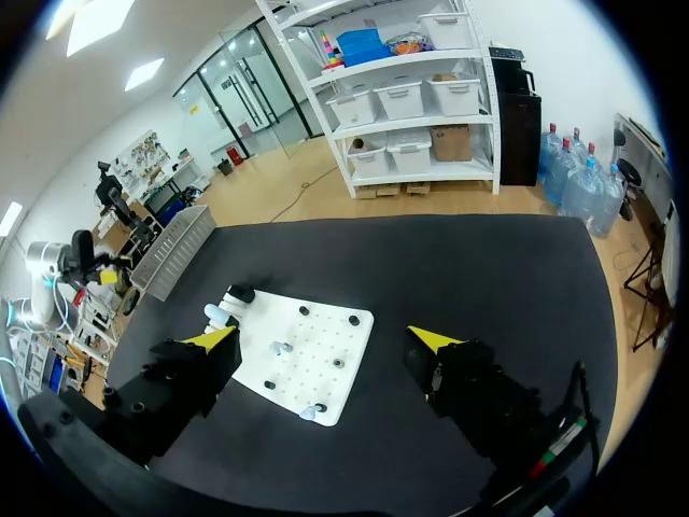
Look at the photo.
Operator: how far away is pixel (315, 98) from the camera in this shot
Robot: 49.2 in.
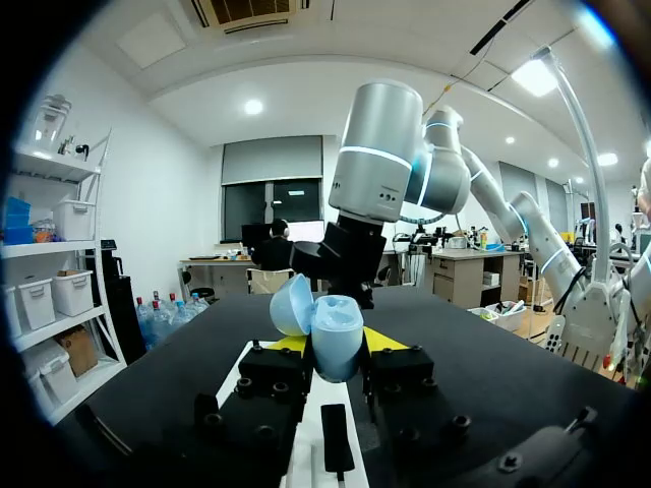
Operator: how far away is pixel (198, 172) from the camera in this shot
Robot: 99.0 in.
